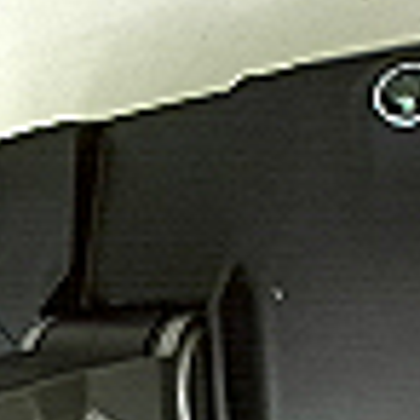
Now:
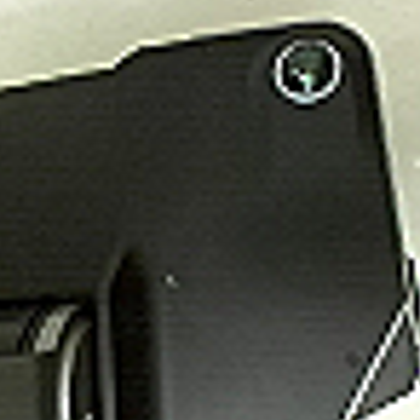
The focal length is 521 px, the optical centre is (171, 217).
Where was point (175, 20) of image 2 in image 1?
[287, 27]
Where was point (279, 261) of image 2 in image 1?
[380, 278]
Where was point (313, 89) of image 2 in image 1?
[415, 111]
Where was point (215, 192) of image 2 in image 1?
[318, 212]
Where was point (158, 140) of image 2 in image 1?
[264, 164]
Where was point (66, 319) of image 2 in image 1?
[184, 327]
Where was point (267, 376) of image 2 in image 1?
[368, 385]
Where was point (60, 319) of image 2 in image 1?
[179, 327]
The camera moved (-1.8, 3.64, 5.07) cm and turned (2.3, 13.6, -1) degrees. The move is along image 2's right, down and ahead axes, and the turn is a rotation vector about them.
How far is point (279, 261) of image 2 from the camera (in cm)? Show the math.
Same point in image 1: (380, 278)
Lens distortion: small
Without the rotation = (380, 278) rotated by (-2.3, -13.6, 1) degrees = (246, 297)
Disparity in y = 297 - 261 = 36 px
Pixels from centre = 297 - 217 = 80 px
Depth = (focal length * move down - pixels from centre * move ahead) / disparity = (521 * 3.64 - 80 * 5.07) / 36 = (1896.44 - 405.6) / 36 = 1490.84 / 36 = 41.4 cm
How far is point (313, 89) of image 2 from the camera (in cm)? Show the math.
Same point in image 1: (415, 111)
Lens distortion: small
Without the rotation = (415, 111) rotated by (-2.3, -13.6, 1) degrees = (277, 143)
Disparity in y = 143 - 89 = 54 px
Pixels from centre = 143 - 217 = -74 px
Depth = (focal length * move down - pixels from centre * move ahead) / disparity = (521 * 3.64 - (-74) * 5.07) / 54 = (1896.44 - (-375.18)) / 54 = 2271.62 / 54 = 42.1 cm
